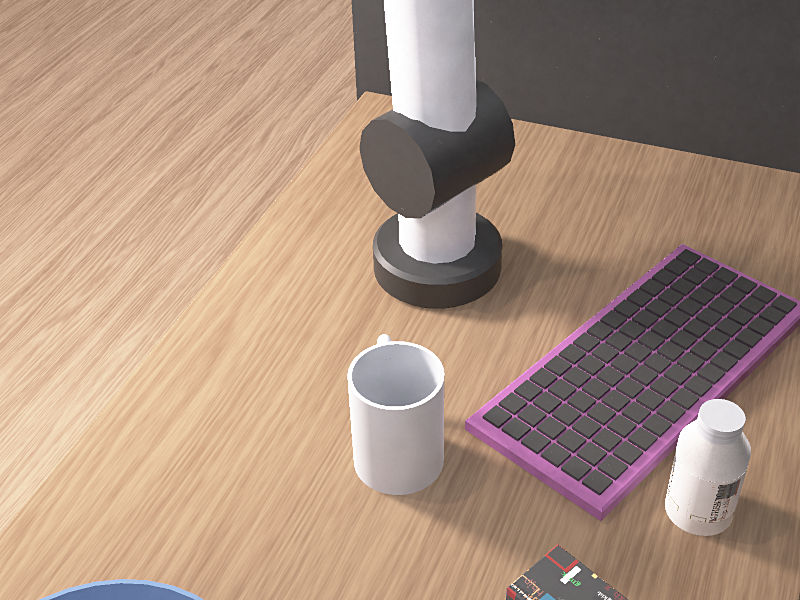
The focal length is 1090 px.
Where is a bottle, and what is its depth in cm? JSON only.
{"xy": [709, 469], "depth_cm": 73.3}
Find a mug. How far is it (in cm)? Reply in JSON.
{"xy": [400, 433], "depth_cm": 76.6}
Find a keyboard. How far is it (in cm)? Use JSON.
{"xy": [635, 378], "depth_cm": 87.4}
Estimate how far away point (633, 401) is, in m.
0.85
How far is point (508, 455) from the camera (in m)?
0.83
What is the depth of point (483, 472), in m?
0.82
